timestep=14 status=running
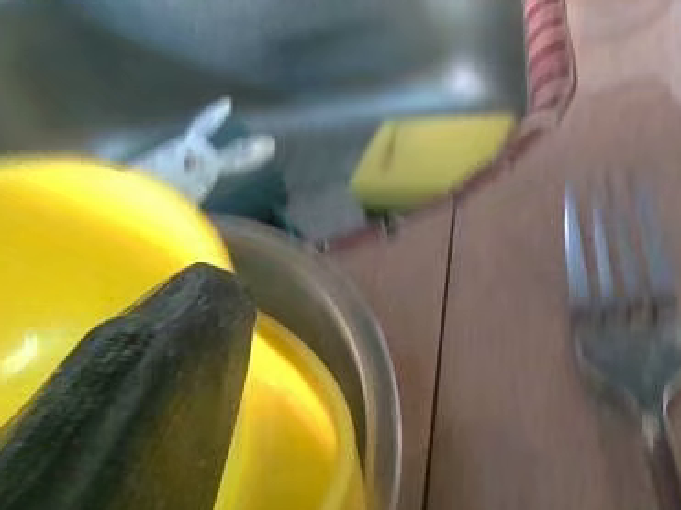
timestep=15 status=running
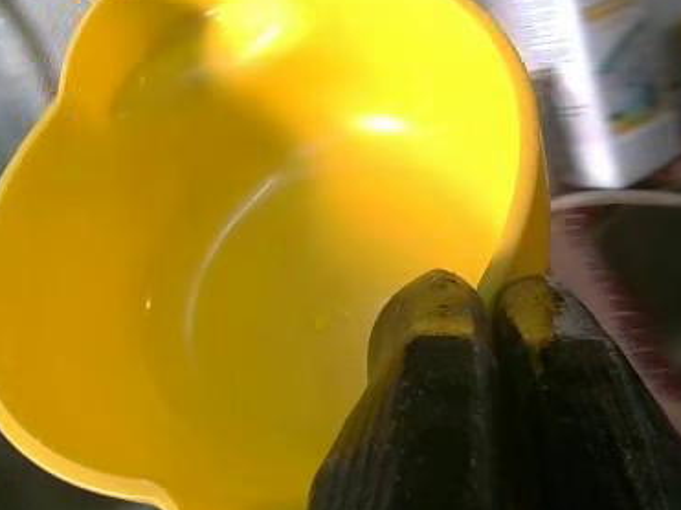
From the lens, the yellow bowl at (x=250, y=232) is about nineteen centimetres away.
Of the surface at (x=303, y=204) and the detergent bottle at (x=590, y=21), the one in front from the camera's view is the surface at (x=303, y=204).
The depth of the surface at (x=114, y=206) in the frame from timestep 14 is fifteen centimetres.
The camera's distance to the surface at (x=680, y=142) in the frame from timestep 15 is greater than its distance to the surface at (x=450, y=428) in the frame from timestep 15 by forty-six centimetres.
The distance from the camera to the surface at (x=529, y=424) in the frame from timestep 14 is fifteen centimetres.
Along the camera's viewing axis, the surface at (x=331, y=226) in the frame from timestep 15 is eighteen centimetres out.
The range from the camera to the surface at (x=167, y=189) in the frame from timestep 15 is nineteen centimetres.
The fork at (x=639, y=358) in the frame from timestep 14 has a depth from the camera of fifteen centimetres.
